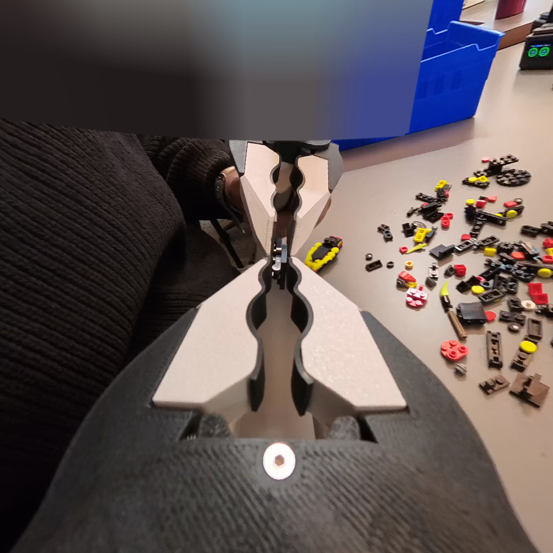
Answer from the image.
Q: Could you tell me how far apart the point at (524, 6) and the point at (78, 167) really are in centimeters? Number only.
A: 110.2
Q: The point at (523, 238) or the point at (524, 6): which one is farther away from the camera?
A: point at (524, 6)
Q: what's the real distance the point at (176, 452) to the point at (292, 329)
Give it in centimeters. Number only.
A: 21.2
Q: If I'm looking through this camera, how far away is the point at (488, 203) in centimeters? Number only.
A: 29.4
